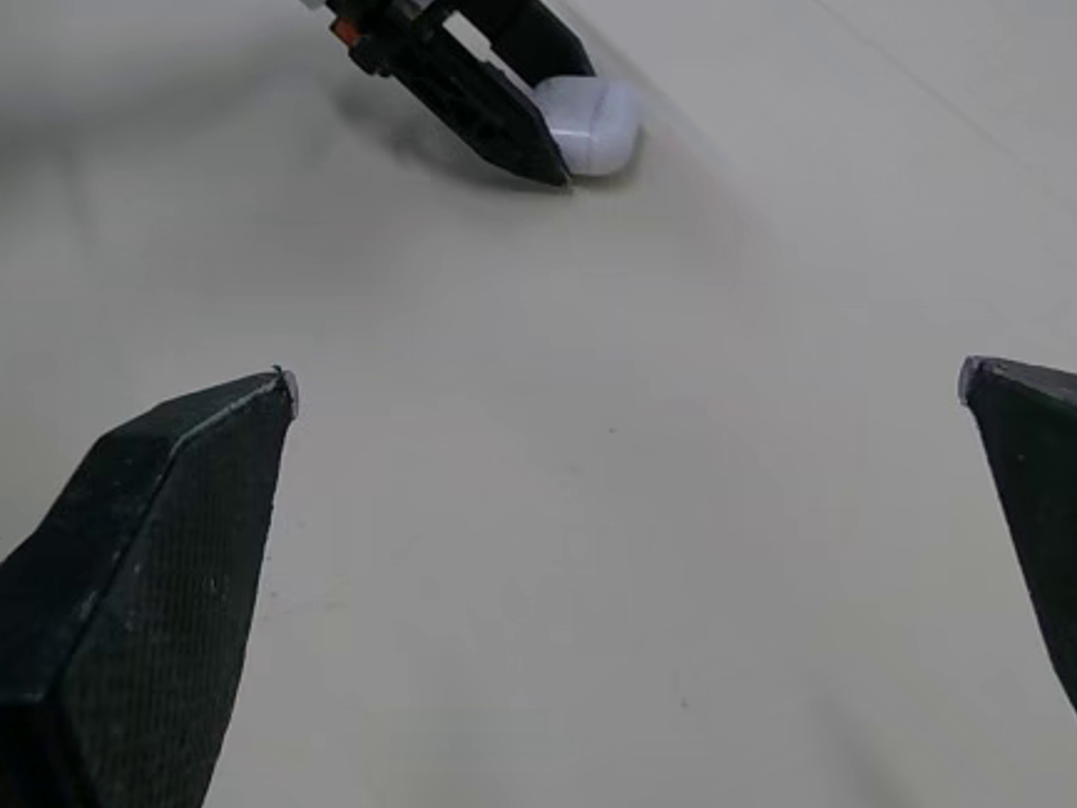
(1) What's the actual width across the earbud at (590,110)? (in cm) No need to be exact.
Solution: I'd estimate 3 centimeters.
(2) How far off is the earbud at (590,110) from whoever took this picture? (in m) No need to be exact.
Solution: Estimated at 0.35 meters.
